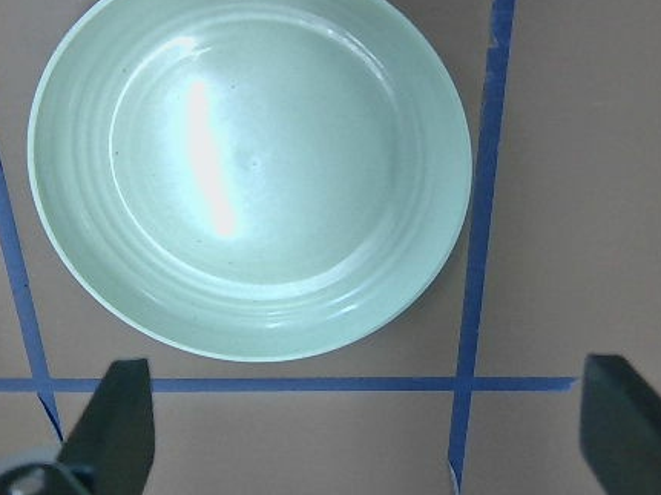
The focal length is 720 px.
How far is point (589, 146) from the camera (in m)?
0.336
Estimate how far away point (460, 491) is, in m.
0.436
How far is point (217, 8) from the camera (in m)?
0.298
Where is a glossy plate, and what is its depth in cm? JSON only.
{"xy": [252, 161], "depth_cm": 33.5}
